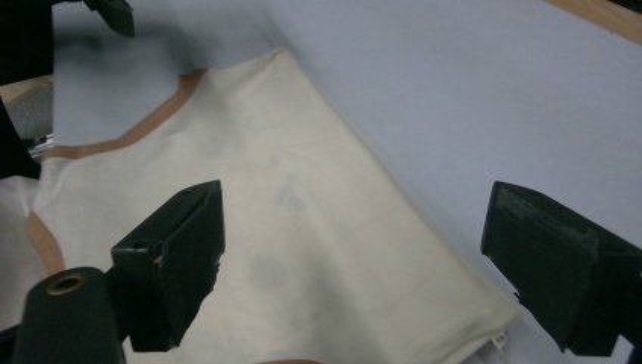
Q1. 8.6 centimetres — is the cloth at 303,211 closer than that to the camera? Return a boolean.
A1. False

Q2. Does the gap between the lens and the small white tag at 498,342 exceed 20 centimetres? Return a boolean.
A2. False

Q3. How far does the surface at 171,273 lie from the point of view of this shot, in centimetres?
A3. I'd estimate 6.6 centimetres.

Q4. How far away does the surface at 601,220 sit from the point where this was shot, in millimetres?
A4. About 195 millimetres.

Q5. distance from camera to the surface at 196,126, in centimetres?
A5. 26.6 centimetres from the camera.

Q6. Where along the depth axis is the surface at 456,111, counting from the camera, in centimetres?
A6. Roughly 25.9 centimetres.

